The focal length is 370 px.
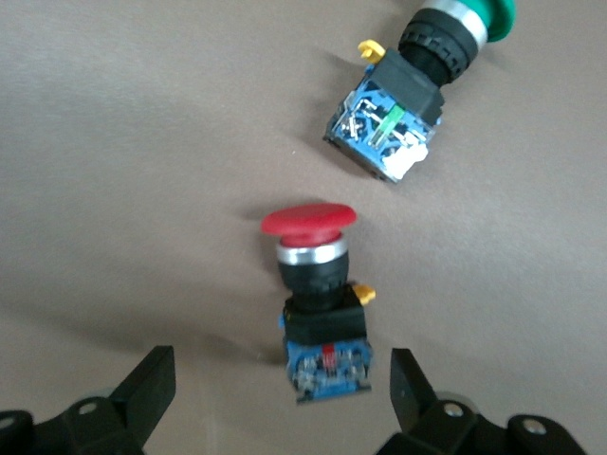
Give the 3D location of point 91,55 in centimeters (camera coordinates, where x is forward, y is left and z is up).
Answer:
(15.0, 8.9, 7.3)

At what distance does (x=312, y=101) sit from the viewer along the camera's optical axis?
6.32 inches

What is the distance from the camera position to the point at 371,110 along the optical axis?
0.136 m

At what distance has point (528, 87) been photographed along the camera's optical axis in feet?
0.550

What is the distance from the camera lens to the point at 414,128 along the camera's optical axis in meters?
0.137

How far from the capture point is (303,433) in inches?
7.21

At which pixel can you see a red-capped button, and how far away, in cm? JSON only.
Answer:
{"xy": [318, 285], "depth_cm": 14.3}

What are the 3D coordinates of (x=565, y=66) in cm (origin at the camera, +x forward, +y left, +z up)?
(16.8, -11.9, 7.6)

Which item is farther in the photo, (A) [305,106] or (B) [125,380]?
(A) [305,106]

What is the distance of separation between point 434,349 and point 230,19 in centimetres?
17.9

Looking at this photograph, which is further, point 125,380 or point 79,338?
point 79,338

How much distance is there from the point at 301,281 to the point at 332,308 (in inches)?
0.69

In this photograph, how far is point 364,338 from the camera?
14.8 centimetres

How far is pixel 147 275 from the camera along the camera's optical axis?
0.541 feet

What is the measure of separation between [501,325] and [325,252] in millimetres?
109

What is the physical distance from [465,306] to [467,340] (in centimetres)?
1.8

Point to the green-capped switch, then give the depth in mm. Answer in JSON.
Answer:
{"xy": [427, 85], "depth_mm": 135}

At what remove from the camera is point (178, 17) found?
151 mm

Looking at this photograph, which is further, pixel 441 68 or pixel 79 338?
pixel 79 338
